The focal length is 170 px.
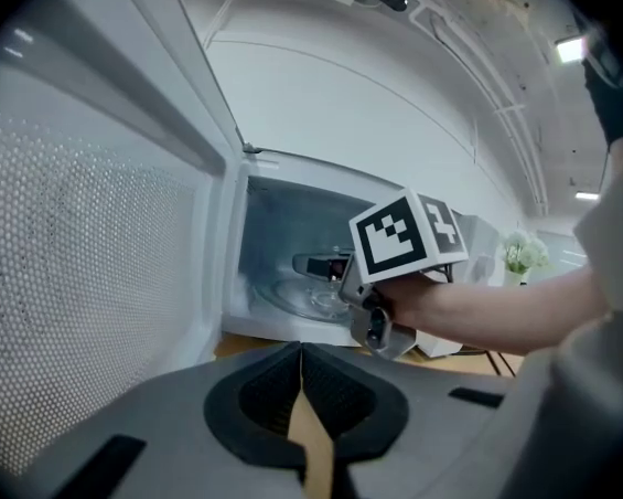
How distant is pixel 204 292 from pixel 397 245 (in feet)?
0.57

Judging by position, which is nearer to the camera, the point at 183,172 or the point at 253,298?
the point at 183,172

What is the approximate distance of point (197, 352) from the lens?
0.12 m

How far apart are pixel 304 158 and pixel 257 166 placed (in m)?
0.06

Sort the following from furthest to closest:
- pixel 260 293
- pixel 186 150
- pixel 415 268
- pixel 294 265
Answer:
pixel 260 293 → pixel 294 265 → pixel 415 268 → pixel 186 150

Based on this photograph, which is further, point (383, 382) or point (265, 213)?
point (265, 213)

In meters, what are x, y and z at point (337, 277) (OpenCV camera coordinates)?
(0.031, 0.032, 0.189)

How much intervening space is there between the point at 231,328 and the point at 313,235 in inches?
12.89

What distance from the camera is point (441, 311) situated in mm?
121

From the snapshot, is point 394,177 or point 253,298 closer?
point 253,298

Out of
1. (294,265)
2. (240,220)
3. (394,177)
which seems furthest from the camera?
(394,177)

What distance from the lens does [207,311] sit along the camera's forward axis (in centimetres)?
14.3

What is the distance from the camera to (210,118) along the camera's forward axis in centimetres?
7.8

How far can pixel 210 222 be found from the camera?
5.12 inches

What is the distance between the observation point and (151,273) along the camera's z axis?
70 millimetres

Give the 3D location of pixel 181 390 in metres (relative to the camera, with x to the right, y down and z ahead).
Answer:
(-0.048, 0.053, 0.039)

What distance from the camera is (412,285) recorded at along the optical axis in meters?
0.14

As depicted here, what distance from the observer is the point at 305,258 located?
0.699ft

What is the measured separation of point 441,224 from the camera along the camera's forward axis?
117mm

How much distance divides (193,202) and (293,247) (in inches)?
14.15

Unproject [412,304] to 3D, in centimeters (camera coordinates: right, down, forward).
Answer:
(9.8, 5.1, 14.3)

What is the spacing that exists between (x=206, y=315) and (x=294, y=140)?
46.1 cm

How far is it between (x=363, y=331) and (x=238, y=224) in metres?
0.19
